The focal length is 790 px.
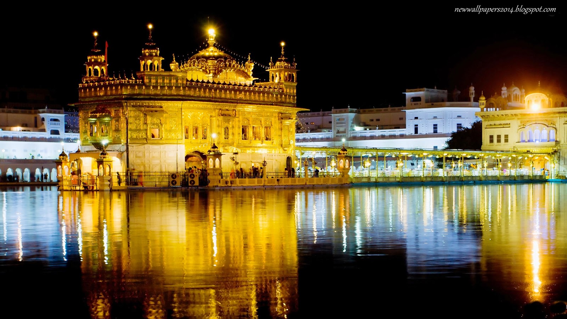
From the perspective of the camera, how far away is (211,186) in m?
42.3

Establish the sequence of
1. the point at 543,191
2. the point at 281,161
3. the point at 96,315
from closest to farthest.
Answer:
the point at 96,315, the point at 543,191, the point at 281,161

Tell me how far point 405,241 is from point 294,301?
20.0ft

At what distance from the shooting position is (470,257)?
13.0 m

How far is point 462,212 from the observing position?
920 inches

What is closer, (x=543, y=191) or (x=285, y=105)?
(x=543, y=191)

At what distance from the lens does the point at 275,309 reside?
930cm

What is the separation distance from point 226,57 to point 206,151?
832cm

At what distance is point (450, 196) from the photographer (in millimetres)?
33906

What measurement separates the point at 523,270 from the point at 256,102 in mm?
38044

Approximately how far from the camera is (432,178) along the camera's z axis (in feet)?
184

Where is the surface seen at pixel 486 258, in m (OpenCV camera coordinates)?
(3.34, 1.63, 12.99)

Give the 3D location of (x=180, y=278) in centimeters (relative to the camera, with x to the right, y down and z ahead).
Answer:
(-147, 169, 1126)

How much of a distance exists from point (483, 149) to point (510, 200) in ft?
144

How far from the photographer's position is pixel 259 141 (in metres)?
49.4

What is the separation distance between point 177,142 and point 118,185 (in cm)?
545

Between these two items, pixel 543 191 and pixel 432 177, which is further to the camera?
pixel 432 177

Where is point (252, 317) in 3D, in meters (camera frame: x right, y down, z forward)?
(-0.36, 1.79, 8.95)

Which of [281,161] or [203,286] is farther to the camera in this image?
[281,161]

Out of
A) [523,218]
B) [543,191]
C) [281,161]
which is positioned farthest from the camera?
[281,161]

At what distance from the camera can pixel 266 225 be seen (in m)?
18.8

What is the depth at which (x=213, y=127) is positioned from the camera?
155ft

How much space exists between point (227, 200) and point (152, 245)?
15.4 meters
